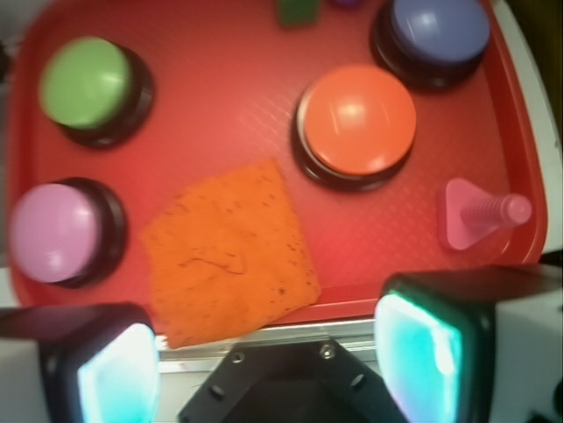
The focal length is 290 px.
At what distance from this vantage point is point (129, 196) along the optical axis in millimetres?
220

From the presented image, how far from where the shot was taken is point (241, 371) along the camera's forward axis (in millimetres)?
186

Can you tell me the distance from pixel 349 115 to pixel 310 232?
0.270 ft

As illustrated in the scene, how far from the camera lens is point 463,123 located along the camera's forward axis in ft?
0.68

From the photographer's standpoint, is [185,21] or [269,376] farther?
[185,21]

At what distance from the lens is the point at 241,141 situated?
0.713 feet

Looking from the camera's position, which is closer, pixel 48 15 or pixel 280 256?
pixel 280 256

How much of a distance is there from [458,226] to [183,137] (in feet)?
0.68

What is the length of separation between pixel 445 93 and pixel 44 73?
33.4 centimetres

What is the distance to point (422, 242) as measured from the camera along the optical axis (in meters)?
0.20

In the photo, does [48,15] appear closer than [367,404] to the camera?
No

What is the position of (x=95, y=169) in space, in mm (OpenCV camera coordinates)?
(-136, -36, 224)

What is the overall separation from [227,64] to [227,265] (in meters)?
0.15

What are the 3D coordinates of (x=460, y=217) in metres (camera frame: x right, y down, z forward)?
(0.129, 0.001, 0.189)

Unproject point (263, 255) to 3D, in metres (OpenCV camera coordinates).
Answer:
(-0.003, 0.025, 0.184)

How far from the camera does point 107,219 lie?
0.20m

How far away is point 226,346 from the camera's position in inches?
7.72

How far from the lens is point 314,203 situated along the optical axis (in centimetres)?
21.0

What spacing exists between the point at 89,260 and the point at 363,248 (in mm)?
188

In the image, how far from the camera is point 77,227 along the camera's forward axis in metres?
0.19

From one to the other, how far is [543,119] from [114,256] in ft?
1.14
